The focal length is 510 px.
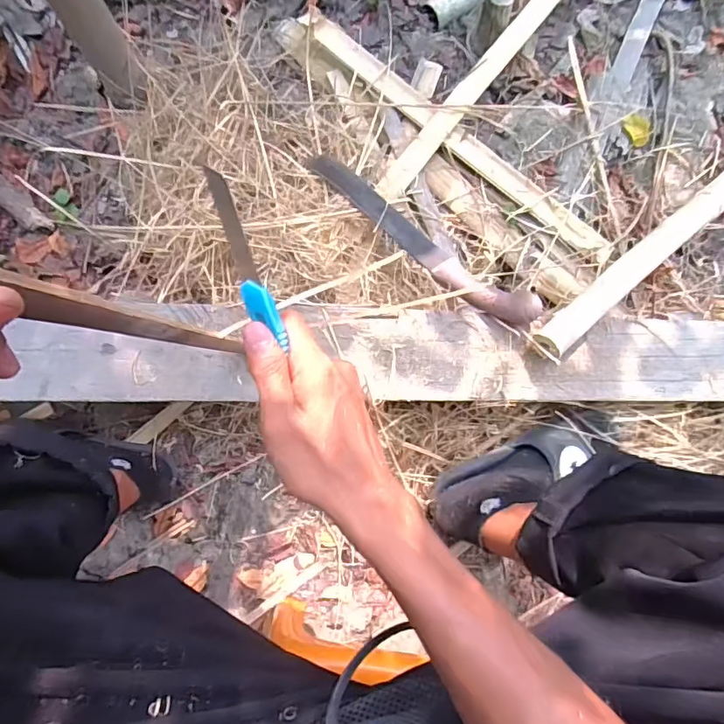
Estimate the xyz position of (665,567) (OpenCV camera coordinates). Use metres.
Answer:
(0.223, 0.150, 0.372)

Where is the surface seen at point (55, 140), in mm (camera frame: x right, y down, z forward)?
(-473, -342, 784)

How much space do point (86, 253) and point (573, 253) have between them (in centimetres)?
71.4

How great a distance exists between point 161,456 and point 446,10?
81.9cm

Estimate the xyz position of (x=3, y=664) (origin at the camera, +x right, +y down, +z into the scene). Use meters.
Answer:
(-0.187, 0.158, 0.265)

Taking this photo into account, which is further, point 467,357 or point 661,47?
point 661,47

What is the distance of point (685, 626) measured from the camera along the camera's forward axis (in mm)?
336

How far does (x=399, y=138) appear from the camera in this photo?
76.2cm

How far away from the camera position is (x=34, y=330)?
1.799ft

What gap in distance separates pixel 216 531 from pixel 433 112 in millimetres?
683

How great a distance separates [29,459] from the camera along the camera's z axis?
0.460 metres

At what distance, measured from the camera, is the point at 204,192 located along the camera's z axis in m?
0.661

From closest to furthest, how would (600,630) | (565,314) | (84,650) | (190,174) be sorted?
(84,650), (600,630), (565,314), (190,174)

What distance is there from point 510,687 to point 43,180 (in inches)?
34.89

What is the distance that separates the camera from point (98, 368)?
55.9cm

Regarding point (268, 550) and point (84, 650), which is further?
point (268, 550)

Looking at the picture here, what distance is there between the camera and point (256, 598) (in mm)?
694

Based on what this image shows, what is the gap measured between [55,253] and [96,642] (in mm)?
637

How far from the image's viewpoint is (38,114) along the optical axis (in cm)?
77.7

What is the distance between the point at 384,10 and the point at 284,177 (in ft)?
1.168

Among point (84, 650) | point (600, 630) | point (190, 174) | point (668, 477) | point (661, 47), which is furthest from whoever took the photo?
point (661, 47)

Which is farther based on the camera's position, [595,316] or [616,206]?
[616,206]

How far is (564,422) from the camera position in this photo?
0.656 metres
